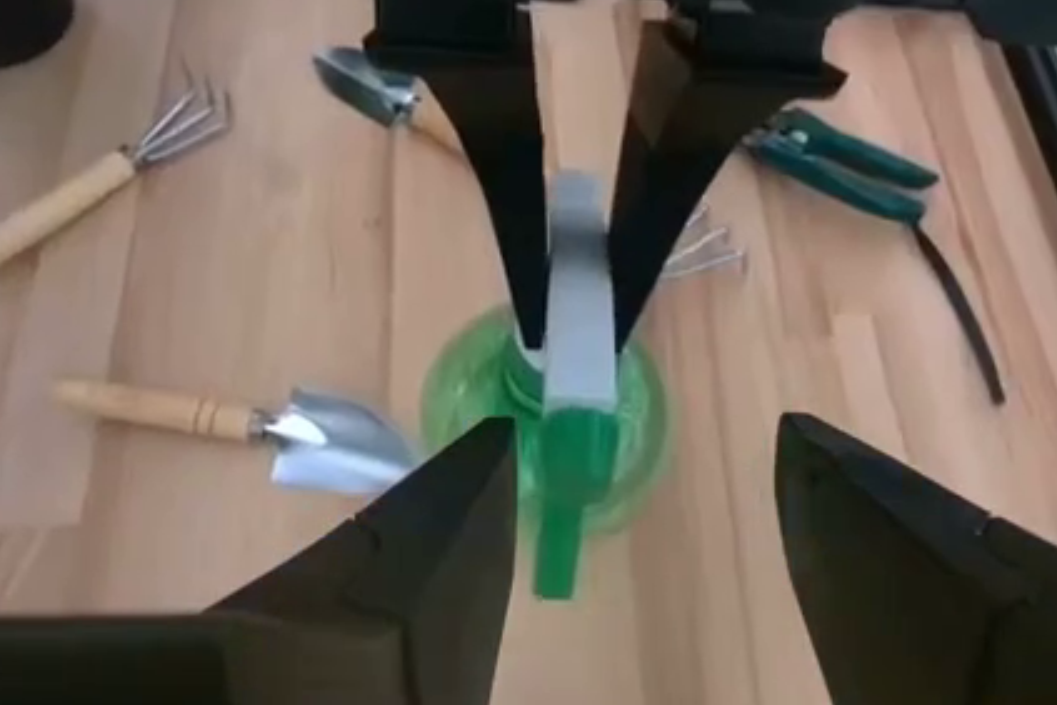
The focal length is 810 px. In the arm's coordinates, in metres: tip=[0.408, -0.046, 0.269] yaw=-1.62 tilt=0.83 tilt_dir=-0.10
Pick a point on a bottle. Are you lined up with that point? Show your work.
Bottle: at (550, 418)
Where the gripper would land if lowered vertically: (567, 639)
Error right in the picture ≈ -0.013 m
Error up in the picture ≈ 0.017 m
Picture right, in the arm's axes = (cos(yaw), sin(yaw)) = (cos(-1.62), sin(-1.62)) = (-0.049, -0.999)
Picture up, in the arm's axes = (-sin(yaw), cos(yaw)) = (0.999, -0.049)
Move = error right × picture right + error up × picture up = -0.013 × (-0.049, -0.999) + 0.017 × (0.999, -0.049) = (0.018, 0.012) m
Target = tip + move = (0.408, -0.046) + (0.018, 0.012) = (0.426, -0.034) m
Length of the move = √(0.018² + 0.012²) = 0.022 m
Lined up (within 0.02 m)? 0.022 ≥ 0.02, so no
